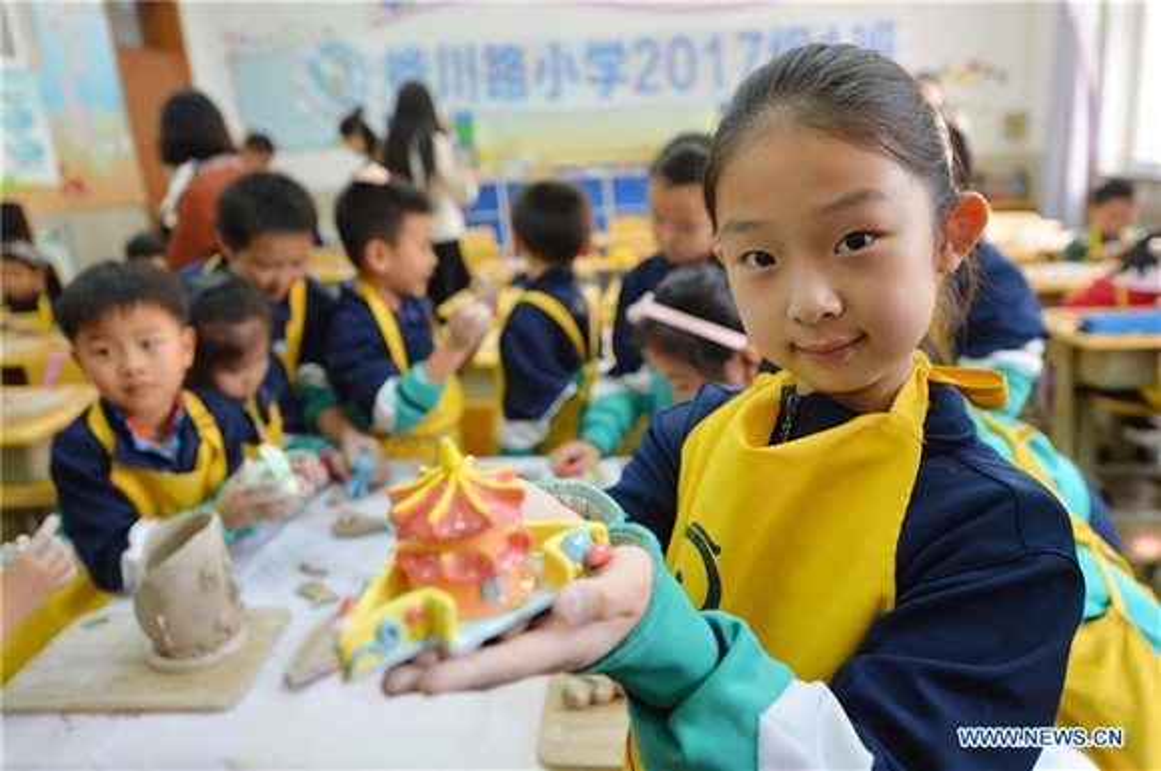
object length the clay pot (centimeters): 12.5
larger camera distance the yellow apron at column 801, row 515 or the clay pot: clay pot
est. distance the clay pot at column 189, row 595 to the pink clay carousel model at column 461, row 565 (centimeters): 42.9
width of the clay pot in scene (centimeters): 8.6
